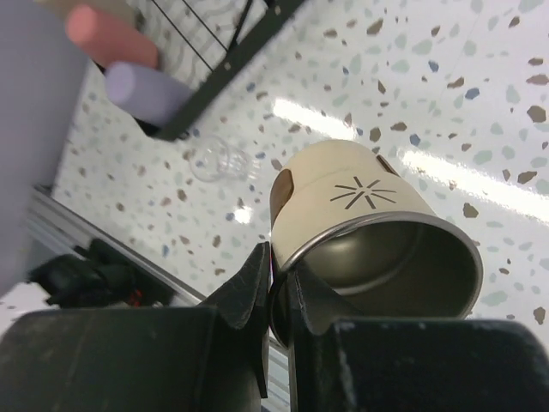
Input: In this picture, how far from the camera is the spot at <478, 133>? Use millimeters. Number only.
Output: 396
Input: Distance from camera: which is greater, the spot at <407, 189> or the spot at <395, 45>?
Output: spot at <395, 45>
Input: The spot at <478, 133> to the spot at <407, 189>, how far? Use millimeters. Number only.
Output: 344
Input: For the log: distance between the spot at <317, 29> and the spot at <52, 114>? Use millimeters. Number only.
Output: 528
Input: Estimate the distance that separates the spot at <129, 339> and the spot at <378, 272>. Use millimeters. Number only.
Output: 148
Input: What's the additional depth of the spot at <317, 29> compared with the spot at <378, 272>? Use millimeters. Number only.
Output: 299
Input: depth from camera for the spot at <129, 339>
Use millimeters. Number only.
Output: 32
